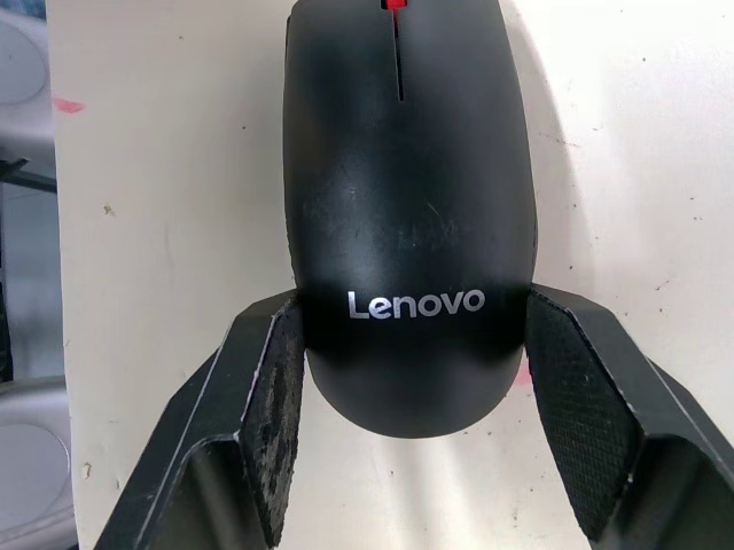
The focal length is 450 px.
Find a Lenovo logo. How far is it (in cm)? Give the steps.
Location: (404, 306)
Edge pixels: (349, 305), (483, 304)
Apparent size = sqrt((483 - 349)**2 + (305 - 304)**2) = 134 px
Actual size ~ 2.6 cm
Depth = focal length * actual size / apparent size = 450 * 2.6 / 134 = 8.7 cm
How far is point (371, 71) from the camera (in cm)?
9.4
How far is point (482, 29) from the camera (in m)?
0.103
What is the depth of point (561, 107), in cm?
13.3
